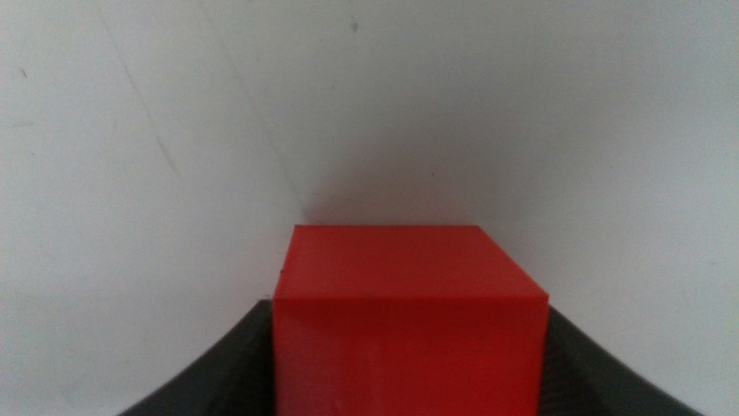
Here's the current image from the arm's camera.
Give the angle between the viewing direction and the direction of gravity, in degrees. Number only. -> 15
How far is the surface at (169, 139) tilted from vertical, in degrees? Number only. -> 90
